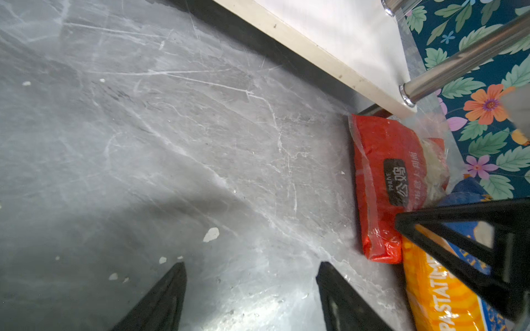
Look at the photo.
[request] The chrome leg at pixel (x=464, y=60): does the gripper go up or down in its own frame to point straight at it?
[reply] Move up.
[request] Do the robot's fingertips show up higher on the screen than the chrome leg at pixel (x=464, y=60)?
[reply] No.
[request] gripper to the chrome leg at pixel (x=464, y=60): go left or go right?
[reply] The chrome leg at pixel (x=464, y=60)? right.
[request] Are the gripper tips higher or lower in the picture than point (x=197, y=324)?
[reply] In the picture, the gripper tips appear higher than point (x=197, y=324).
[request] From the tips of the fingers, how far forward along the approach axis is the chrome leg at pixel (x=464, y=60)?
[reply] About 13.8 cm.
